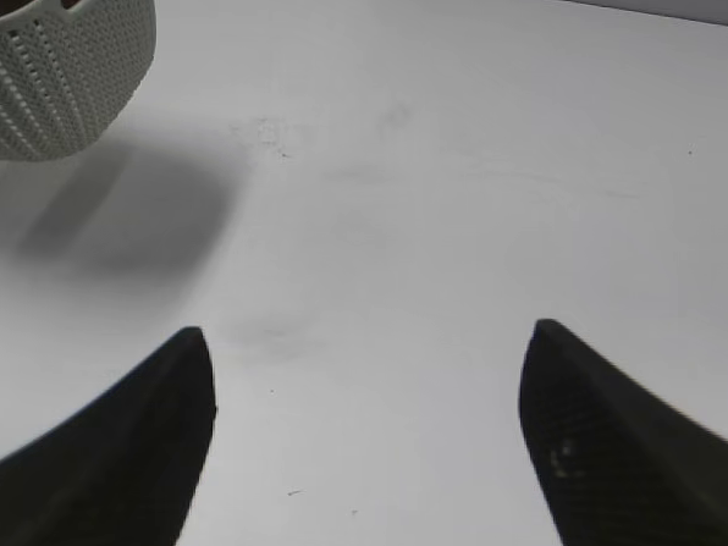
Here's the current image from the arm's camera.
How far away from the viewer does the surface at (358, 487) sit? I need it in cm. 31.2 cm
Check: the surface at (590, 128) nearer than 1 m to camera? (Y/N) Y
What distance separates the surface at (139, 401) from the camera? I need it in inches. 3.5 in
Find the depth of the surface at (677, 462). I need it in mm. 74 mm
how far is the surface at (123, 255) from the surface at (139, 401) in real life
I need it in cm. 33.0 cm
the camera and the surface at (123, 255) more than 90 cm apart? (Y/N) N
